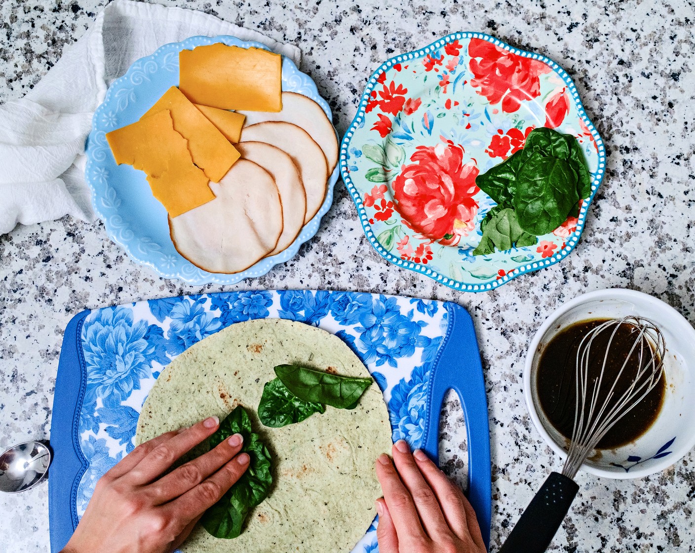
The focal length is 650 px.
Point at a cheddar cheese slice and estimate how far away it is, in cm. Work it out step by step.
Position in the image: (162, 161)
Opposite edges: (129, 125), (201, 204)
Span in the image = √((201 - 129)² + (204 - 125)²) = 107 px
True span ≈ 9.3 cm
Distance = focal length · true span / span in the image = 650 · 9.3 / 107 = 56.5 cm
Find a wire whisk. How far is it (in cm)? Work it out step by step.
Position in the image: (611, 406)
Opposite edges: (562, 473), (647, 318)
Span in the image = √((647 - 562)² + (473 - 318)²) = 177 px
True span ≈ 14.4 cm
Distance = focal length · true span / span in the image = 650 · 14.4 / 177 = 52.9 cm
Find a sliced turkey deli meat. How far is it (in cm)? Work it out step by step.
Position in the image: (231, 222)
Opposite edges: (190, 261), (274, 181)
Span in the image = √((274 - 190)² + (261 - 181)²) = 116 px
True span ≈ 10.1 cm
Distance = focal length · true span / span in the image = 650 · 10.1 / 116 = 56.6 cm
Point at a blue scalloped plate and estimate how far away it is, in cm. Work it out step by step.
Position in the image: (463, 141)
Opposite edges: (408, 268), (507, 45)
Span in the image = √((507 - 408)² + (268 - 45)²) = 244 px
True span ≈ 21.0 cm
Distance = focal length · true span / span in the image = 650 · 21.0 / 244 = 55.9 cm
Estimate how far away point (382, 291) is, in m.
0.59
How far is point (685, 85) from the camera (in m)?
0.58
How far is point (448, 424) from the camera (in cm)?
58.2
